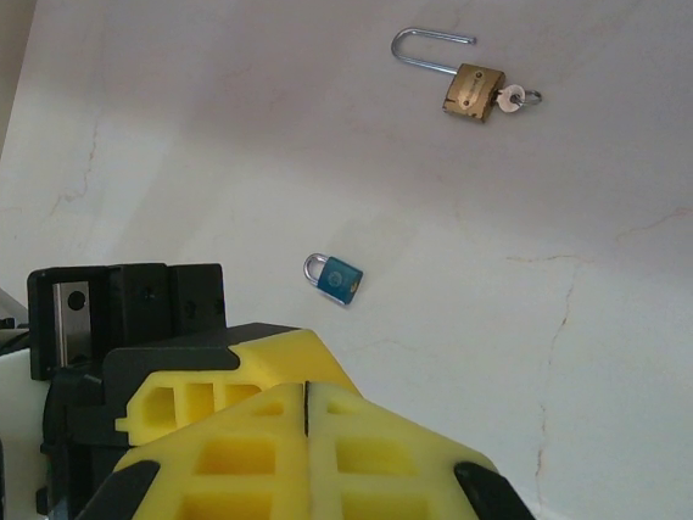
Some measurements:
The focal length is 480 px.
If the robot turned its wrist camera as little as possible so that the brass padlock seen at (478, 88) ended up dead centre, would it turn left or right?
Right.

If someone blew on the brass padlock seen at (478, 88) from the side facing the middle of the photo, which way would it drift in the image, left or right?
Right.

